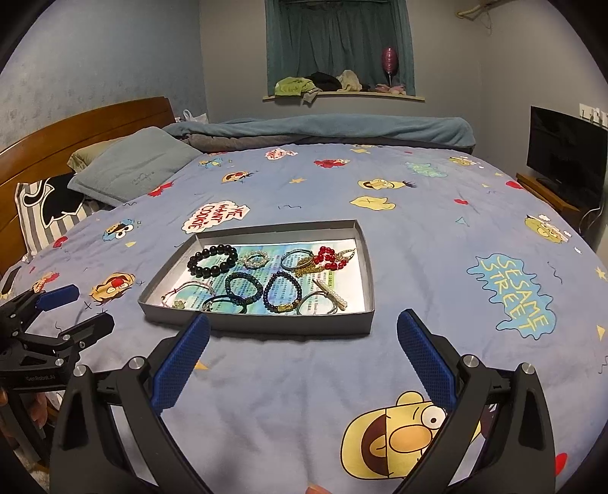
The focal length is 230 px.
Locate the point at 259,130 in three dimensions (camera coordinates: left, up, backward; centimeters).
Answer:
(23.0, 65.1, -116.0)

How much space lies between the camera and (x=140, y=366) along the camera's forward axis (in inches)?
2.29

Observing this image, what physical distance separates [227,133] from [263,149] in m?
0.311

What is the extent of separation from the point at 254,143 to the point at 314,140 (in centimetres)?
32.5

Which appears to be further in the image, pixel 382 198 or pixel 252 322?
pixel 382 198

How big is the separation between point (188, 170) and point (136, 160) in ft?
0.950

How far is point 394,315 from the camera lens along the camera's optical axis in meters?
0.237

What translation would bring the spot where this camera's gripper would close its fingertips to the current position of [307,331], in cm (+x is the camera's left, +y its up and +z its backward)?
(-0.5, -4.7, -9.8)

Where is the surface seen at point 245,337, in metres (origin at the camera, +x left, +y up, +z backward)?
(0.061, -0.097, -0.239)

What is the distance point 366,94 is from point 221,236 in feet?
7.290

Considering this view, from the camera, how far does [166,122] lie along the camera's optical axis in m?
1.421

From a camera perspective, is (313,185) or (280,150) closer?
(313,185)

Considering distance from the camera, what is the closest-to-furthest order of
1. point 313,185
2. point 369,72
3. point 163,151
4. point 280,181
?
point 313,185 < point 280,181 < point 163,151 < point 369,72

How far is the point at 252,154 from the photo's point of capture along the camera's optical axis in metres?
1.032

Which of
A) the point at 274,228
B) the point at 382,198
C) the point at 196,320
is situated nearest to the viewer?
the point at 196,320

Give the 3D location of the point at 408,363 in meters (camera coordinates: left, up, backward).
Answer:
(-0.101, -0.108, -0.184)

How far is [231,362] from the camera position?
216 mm

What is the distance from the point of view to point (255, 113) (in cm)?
211.8

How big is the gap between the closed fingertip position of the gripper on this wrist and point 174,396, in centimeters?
8.3

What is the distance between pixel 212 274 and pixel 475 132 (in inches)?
107.99

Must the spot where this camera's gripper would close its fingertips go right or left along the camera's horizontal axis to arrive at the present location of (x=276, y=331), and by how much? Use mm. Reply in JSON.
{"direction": "left", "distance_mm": 27}

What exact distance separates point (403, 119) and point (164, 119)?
5.558ft

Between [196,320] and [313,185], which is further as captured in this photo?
[313,185]

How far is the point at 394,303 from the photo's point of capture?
25.2cm

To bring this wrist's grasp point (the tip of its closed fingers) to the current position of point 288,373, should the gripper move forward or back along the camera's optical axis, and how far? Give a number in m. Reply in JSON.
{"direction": "forward", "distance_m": 0.070}

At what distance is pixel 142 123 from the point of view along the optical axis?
1185mm

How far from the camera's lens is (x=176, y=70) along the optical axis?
144.3 centimetres
